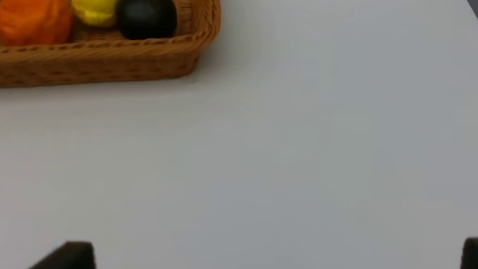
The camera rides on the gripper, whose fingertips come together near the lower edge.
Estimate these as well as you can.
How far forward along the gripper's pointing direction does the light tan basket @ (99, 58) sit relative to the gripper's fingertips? Roughly 14.3 inches ahead of the tips.
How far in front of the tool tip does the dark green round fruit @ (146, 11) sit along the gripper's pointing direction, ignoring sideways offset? 16.6 inches from the fingertips.
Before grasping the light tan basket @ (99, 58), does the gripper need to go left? yes
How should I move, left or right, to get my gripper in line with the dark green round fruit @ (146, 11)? Left for the dark green round fruit @ (146, 11).
